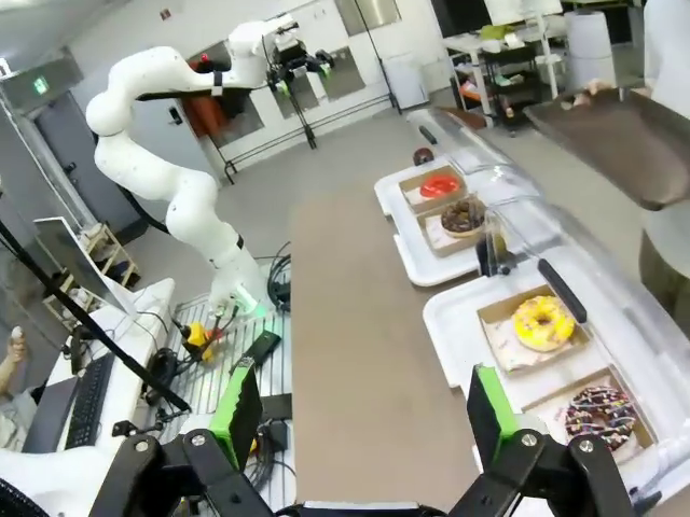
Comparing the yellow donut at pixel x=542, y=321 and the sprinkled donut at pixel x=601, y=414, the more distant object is the yellow donut.
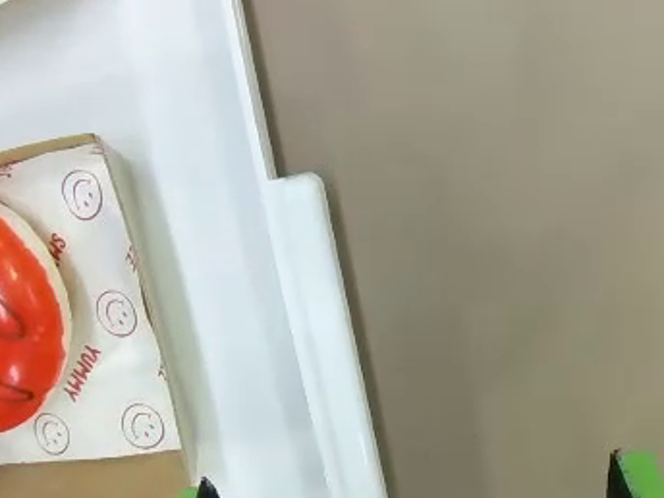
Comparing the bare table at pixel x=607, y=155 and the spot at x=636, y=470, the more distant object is the bare table at pixel x=607, y=155.
